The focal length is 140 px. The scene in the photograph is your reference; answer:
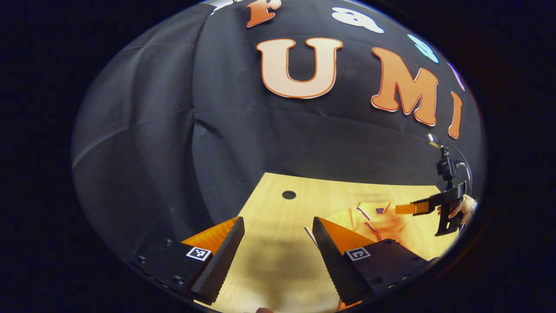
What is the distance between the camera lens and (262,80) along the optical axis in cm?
49.1

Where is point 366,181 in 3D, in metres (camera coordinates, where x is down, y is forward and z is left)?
(0.120, 0.584, -0.441)

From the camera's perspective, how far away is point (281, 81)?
464 millimetres

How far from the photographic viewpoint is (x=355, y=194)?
0.551m

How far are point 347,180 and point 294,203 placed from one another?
0.304 m

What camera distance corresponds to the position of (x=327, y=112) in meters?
0.472

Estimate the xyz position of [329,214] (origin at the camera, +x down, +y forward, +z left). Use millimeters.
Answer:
(231, 452, -189)

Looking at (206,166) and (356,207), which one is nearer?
(356,207)

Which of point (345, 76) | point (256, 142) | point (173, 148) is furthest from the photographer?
point (256, 142)

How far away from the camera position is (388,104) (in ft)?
1.123

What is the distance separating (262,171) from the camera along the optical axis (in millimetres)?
660

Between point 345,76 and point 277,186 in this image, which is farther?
point 277,186

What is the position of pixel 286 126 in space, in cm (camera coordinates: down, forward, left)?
(-15.4, 55.5, -3.4)

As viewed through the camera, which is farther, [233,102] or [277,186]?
[277,186]

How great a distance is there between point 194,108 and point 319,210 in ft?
2.307

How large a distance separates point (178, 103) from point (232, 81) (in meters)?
0.249

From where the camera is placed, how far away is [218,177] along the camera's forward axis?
0.628m

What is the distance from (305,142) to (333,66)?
0.373m

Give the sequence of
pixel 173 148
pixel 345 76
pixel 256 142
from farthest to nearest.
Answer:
pixel 256 142 → pixel 173 148 → pixel 345 76

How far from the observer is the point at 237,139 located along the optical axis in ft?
1.894

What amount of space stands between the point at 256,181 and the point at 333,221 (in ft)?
1.363

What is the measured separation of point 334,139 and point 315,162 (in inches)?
5.83

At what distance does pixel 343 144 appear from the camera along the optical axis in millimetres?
517
